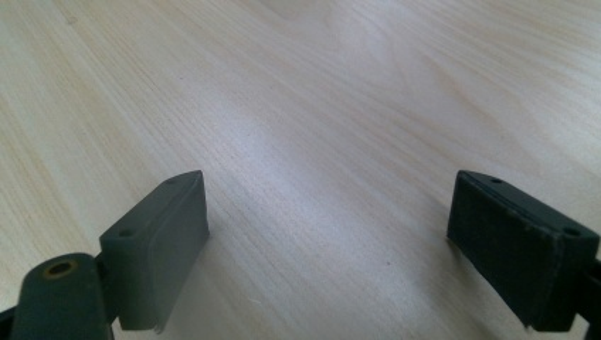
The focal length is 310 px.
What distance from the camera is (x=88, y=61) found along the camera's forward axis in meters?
0.193

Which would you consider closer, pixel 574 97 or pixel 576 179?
pixel 576 179

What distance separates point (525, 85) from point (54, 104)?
0.882 ft

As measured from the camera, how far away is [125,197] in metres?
0.147

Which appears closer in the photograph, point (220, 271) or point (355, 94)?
point (220, 271)

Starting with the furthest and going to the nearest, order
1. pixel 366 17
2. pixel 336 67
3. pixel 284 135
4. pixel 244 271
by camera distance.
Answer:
pixel 366 17
pixel 336 67
pixel 284 135
pixel 244 271

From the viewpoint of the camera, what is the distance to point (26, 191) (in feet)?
0.493

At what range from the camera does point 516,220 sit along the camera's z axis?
7.3cm

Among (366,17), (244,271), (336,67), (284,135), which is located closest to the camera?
(244,271)

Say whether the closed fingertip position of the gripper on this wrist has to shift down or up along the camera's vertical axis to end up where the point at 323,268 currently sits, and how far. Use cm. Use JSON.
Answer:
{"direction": "down", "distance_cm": 3.5}

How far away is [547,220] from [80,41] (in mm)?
260

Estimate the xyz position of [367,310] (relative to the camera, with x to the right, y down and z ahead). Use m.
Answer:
(0.027, 0.055, 0.120)

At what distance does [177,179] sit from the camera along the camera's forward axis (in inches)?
3.65

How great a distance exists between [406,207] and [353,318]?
0.053 metres

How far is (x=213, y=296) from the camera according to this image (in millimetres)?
124

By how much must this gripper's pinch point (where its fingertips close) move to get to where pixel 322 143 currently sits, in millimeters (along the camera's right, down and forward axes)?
(3, -20, 45)

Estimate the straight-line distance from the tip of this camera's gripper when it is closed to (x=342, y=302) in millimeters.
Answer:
48

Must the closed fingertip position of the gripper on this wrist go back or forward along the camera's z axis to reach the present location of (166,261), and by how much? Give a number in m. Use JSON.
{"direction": "back", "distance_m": 0.038}

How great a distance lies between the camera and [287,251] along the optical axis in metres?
0.132

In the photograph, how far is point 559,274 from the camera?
0.065m

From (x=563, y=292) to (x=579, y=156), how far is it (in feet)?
0.394

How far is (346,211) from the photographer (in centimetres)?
14.0

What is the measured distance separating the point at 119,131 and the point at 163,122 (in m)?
0.024

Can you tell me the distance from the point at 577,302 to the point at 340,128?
11.5 centimetres

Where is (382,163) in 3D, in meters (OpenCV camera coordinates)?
(0.040, -0.003, 0.151)

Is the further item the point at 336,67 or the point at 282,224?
the point at 336,67

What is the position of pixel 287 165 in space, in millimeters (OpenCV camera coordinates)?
(-6, -2, 153)
